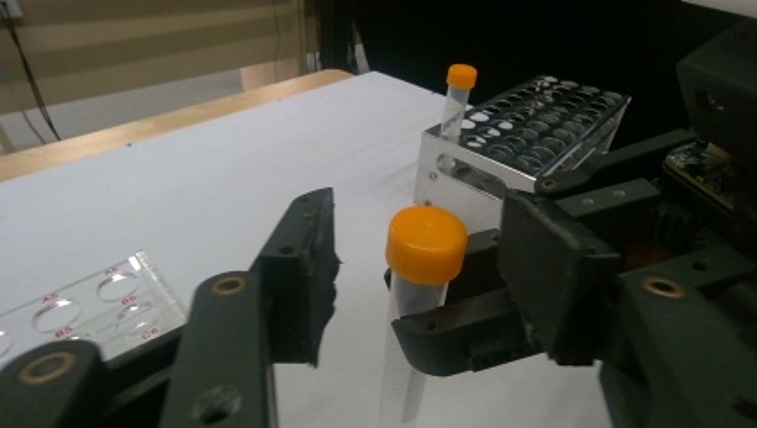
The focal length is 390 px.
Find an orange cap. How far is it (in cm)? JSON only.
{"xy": [427, 243], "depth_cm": 9.8}
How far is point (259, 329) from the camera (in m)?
0.061
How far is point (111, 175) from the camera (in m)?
0.373
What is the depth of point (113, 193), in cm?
35.1
